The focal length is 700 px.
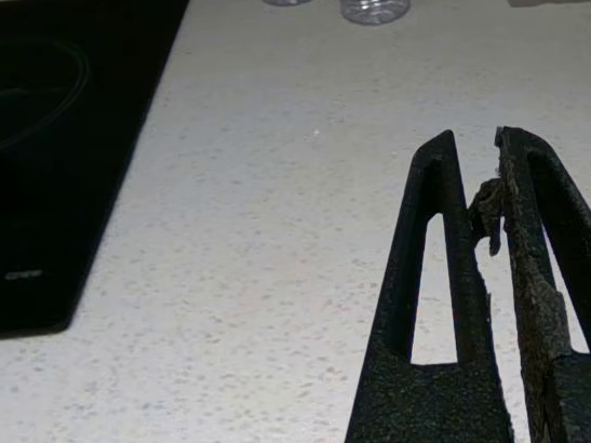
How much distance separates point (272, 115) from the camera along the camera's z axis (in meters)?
0.543

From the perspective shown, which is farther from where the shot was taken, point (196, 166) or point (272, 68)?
point (272, 68)

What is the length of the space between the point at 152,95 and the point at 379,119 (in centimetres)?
19.0

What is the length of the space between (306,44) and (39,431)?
365mm

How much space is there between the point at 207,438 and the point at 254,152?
21.5 cm

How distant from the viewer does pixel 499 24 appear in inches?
22.90

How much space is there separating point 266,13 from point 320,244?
1.013 feet

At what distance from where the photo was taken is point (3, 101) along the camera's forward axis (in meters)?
0.614

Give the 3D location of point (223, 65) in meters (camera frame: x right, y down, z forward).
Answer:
(-0.059, -0.131, 0.608)

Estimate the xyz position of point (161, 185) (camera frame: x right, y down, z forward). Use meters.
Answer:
(-0.088, -0.025, 0.507)

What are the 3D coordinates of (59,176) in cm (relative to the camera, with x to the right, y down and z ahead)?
(-15.9, -3.2, 52.6)

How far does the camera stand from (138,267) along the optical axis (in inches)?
17.87

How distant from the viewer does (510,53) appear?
546mm

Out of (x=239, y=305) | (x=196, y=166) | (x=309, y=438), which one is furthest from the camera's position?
(x=196, y=166)

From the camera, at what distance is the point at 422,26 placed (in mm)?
600

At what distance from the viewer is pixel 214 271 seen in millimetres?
440

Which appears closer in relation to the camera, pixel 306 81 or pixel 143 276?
pixel 143 276

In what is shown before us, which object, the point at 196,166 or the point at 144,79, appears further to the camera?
the point at 144,79

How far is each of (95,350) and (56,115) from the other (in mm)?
240

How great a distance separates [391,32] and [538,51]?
0.430ft

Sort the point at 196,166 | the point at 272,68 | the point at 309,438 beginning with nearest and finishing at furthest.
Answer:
1. the point at 309,438
2. the point at 196,166
3. the point at 272,68

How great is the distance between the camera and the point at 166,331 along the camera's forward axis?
0.414 meters

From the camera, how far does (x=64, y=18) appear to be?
70.9 centimetres
